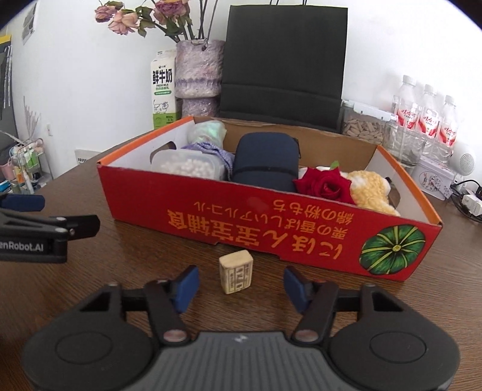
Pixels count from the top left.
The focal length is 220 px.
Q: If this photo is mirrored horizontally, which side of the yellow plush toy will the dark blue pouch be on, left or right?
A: right
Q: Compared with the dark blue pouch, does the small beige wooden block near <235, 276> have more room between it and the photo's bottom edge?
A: no
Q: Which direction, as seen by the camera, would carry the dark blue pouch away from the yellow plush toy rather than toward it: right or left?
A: left
